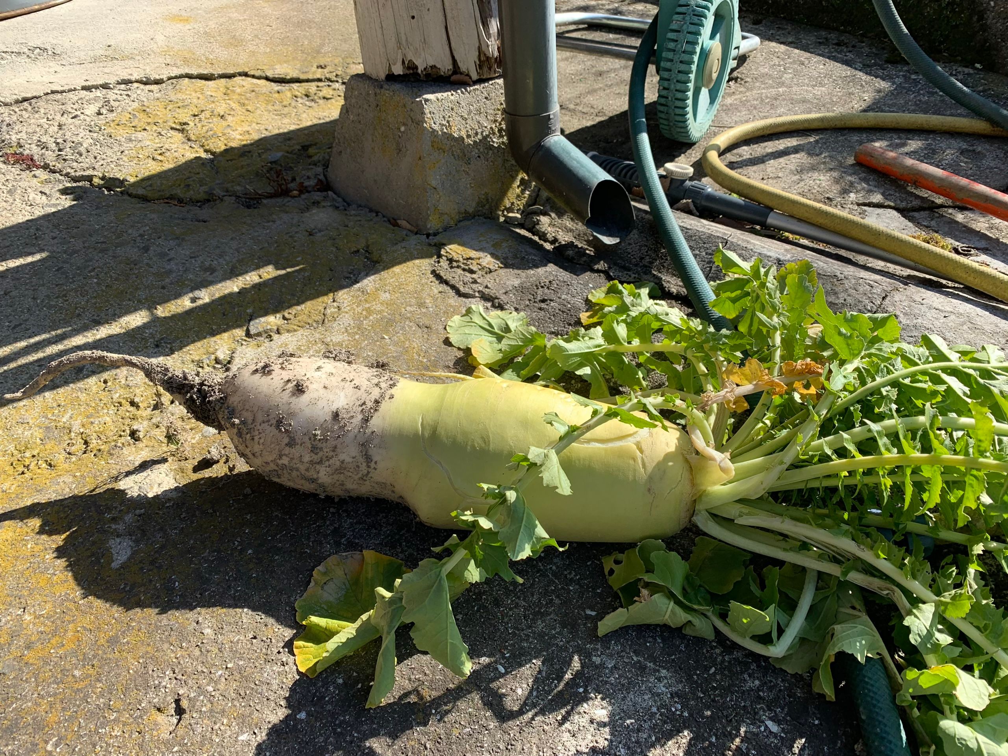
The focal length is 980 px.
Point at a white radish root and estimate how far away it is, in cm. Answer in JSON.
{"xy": [428, 443], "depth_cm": 65.2}
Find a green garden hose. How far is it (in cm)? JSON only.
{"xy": [657, 195], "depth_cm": 88.4}
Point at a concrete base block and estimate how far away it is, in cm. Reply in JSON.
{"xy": [423, 151], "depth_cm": 92.0}
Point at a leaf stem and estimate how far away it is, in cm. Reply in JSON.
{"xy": [797, 558], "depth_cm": 63.1}
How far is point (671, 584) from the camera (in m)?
0.62
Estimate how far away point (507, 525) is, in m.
0.59
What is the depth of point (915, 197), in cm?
104.2
